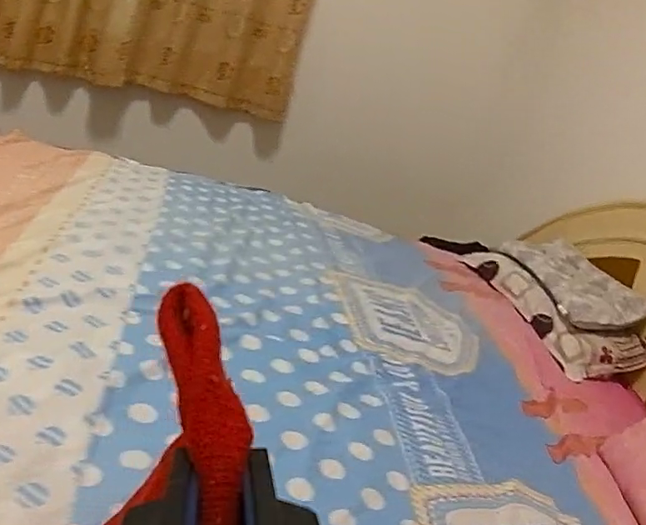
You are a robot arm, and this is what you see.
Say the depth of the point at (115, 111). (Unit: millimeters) roughly 1901 mm
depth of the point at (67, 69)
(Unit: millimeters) roughly 1714 mm
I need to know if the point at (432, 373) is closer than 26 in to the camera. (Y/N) N
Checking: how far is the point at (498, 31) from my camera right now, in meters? roughly 2.053 m
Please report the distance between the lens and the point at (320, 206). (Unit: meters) roughly 2.257 m
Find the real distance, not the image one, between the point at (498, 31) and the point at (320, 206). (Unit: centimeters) roughly 117.3 cm
